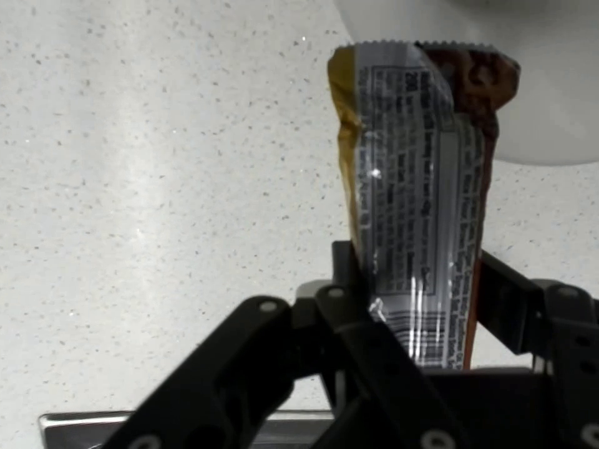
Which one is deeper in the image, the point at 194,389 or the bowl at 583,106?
the bowl at 583,106
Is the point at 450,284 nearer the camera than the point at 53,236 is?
yes
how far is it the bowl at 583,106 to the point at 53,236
Close to 31.6 centimetres.
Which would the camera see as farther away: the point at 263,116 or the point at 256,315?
The point at 263,116 is further away.
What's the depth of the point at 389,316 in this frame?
The point at 389,316 sits about 13.7 centimetres away.
